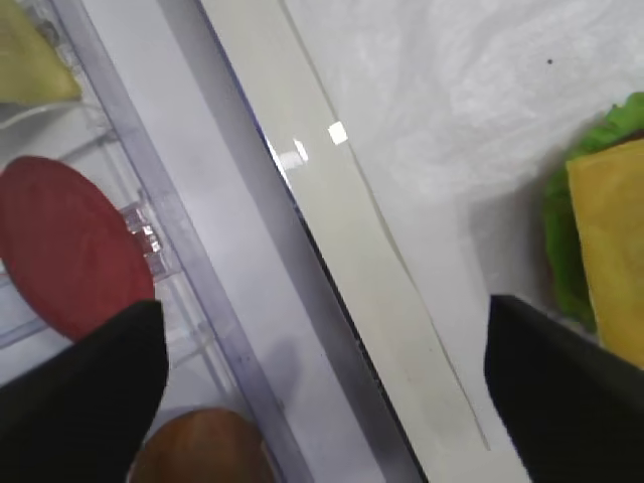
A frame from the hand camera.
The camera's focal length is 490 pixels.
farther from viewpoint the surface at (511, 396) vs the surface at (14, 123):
the surface at (14, 123)
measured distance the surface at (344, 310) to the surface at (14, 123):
185 mm
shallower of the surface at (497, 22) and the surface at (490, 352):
the surface at (490, 352)
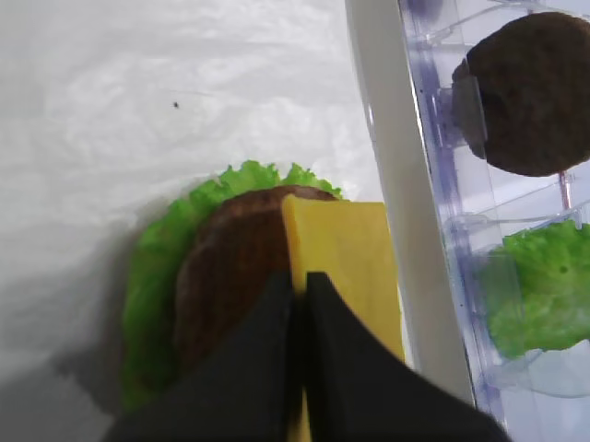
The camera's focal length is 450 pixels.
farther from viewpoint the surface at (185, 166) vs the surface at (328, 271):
the surface at (185, 166)
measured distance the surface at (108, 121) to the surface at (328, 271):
97 mm
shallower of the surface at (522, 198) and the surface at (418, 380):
the surface at (418, 380)
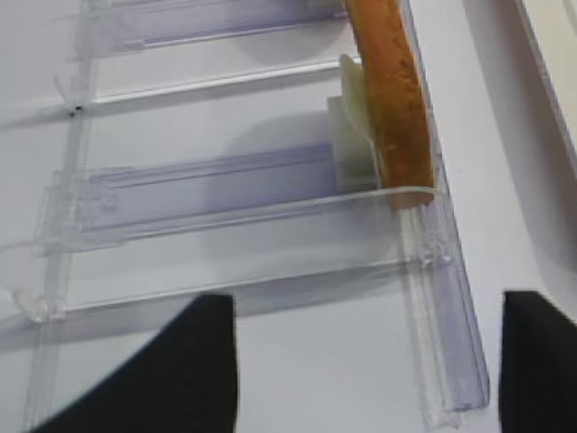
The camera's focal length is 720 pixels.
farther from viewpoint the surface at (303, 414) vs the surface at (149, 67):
the surface at (149, 67)
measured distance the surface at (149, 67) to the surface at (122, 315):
145 mm
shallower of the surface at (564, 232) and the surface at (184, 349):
the surface at (184, 349)
